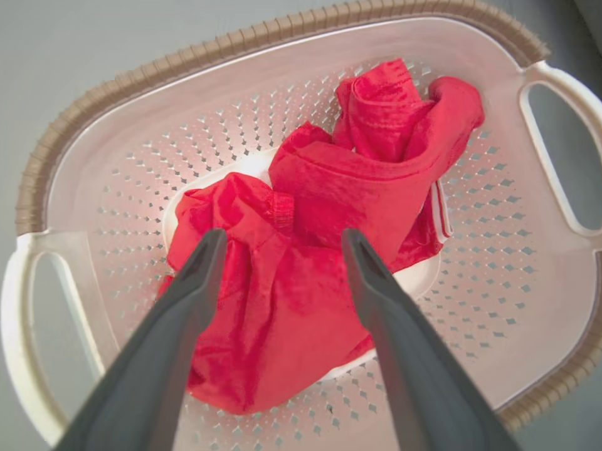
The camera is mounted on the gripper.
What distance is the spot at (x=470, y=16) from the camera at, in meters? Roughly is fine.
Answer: 0.17 m
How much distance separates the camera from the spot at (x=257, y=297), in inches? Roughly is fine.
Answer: 8 in
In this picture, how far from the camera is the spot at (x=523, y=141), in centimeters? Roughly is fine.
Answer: 19 cm
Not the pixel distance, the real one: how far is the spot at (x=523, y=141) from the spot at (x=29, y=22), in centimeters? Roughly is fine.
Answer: 47 cm
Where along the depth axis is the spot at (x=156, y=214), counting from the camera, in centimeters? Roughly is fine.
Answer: 25 cm
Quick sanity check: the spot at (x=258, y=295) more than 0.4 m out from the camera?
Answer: no
